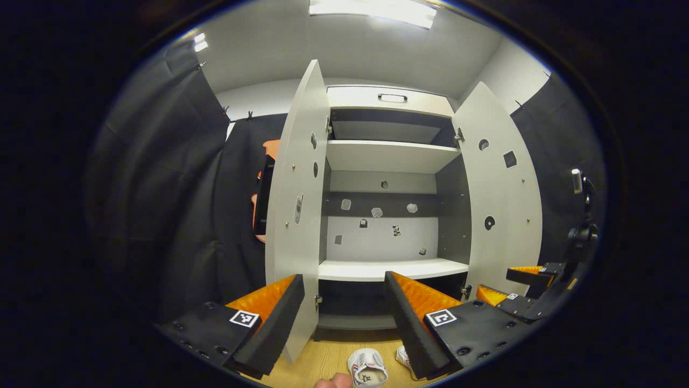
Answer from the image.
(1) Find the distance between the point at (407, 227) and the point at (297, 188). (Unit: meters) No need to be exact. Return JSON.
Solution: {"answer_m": 0.59}
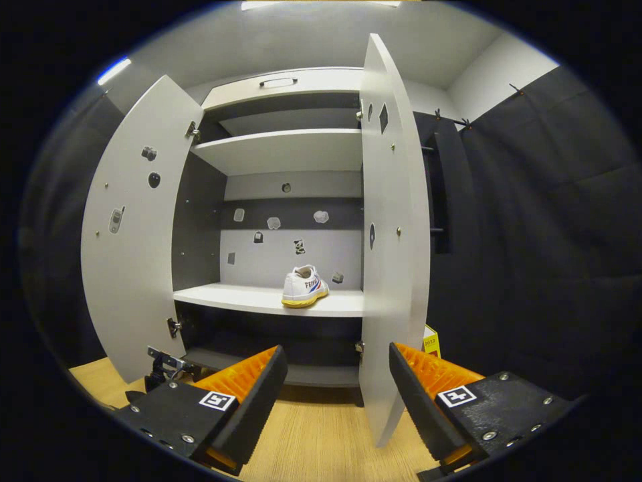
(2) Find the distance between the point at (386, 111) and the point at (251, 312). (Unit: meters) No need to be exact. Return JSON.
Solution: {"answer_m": 0.72}
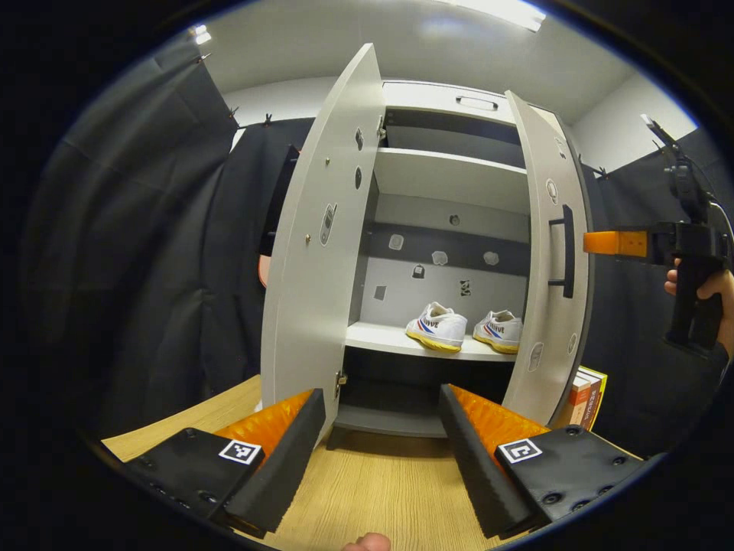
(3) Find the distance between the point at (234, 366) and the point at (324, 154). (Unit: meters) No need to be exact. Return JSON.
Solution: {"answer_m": 1.13}
